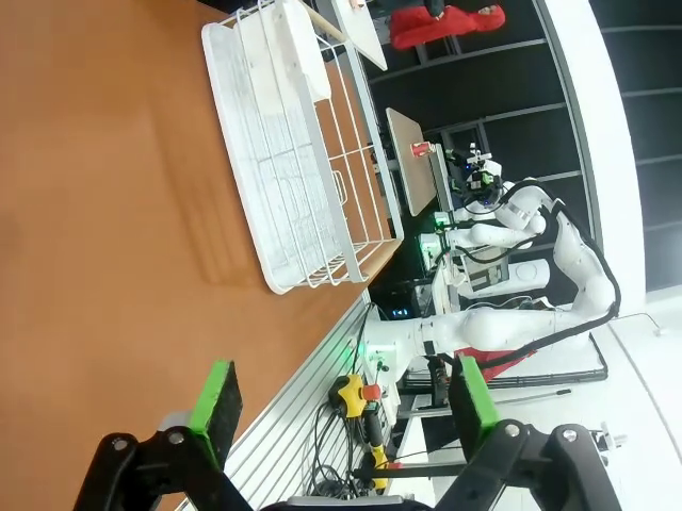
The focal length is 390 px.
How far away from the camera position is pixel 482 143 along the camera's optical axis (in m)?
4.451

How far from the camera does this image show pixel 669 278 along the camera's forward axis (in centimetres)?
370.1

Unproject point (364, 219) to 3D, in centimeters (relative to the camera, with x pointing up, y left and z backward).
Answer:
(10.8, -6.3, -98.9)

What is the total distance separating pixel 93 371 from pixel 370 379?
2.749 feet

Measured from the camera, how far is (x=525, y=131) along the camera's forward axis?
4.156 m

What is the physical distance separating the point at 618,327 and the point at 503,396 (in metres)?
1.752

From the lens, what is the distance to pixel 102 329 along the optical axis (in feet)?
0.941

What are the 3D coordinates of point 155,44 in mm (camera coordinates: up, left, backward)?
(267, 227, -383)

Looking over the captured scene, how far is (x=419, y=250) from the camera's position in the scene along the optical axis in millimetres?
2108

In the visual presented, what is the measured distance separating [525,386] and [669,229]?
9.285ft

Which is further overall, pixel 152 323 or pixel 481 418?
pixel 152 323

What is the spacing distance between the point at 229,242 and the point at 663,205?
5.184 meters

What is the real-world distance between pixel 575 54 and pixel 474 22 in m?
1.607

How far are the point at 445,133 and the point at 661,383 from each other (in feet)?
12.581

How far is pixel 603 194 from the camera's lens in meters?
3.541

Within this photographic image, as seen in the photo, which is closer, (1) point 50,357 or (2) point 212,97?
(1) point 50,357

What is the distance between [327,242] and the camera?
2.457ft

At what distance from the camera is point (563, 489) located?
0.303 feet

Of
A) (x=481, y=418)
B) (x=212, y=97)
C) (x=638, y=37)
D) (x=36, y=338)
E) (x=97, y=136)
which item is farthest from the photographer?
(x=638, y=37)

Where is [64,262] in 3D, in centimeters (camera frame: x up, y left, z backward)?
(-0.1, 22.7, -26.2)

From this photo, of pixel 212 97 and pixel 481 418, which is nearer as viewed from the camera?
pixel 481 418

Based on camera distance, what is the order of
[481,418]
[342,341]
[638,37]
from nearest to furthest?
[481,418]
[342,341]
[638,37]

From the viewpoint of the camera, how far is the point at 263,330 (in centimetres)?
51.3
